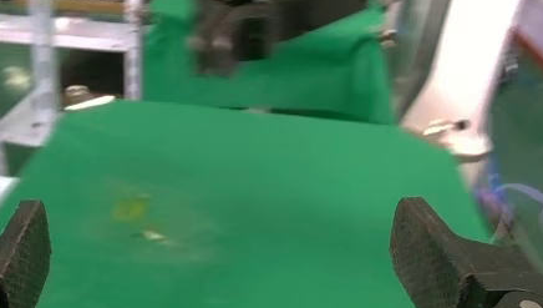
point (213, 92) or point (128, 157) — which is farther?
point (213, 92)

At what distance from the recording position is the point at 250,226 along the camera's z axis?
0.627 meters

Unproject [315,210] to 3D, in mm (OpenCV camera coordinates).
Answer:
(51, 68, 672)

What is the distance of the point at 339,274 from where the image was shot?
1.908 feet

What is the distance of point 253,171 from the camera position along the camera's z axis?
72.5 centimetres

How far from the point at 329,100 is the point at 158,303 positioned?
3.080ft

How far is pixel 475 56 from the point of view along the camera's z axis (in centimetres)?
172.2

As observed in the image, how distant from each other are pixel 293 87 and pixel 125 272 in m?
0.887

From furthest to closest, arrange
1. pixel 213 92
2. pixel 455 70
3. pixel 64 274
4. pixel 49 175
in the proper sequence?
pixel 455 70, pixel 213 92, pixel 49 175, pixel 64 274

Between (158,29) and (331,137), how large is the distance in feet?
2.018

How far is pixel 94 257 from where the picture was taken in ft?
1.788

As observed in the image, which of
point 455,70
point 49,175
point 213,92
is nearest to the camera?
point 49,175

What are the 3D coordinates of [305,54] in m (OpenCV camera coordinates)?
(0.074, -0.232, 1.310)

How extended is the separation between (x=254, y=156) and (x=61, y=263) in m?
0.316

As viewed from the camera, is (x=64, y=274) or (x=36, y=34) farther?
(x=36, y=34)

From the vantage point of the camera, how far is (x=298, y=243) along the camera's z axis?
0.613 metres

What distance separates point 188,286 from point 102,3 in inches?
44.74

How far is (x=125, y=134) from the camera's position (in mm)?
763

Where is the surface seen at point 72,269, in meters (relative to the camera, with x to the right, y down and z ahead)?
(-0.202, 0.118, 0.524)

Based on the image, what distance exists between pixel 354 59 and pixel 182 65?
403 mm

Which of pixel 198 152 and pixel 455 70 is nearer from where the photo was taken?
pixel 198 152

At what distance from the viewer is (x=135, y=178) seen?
2.210 ft

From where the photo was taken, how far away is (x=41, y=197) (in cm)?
61.4
